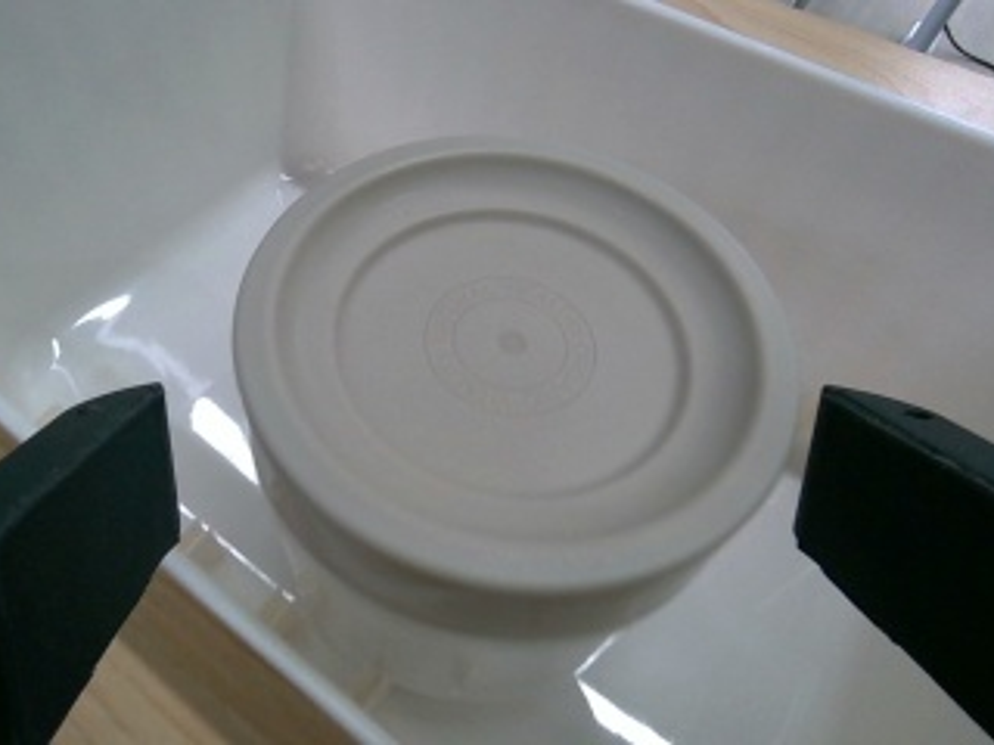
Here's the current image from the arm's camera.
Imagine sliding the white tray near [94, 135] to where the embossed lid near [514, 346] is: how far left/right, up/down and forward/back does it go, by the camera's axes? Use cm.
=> right 9.9 cm, then down 5.8 cm, then back 7.5 cm
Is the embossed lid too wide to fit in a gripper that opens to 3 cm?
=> yes
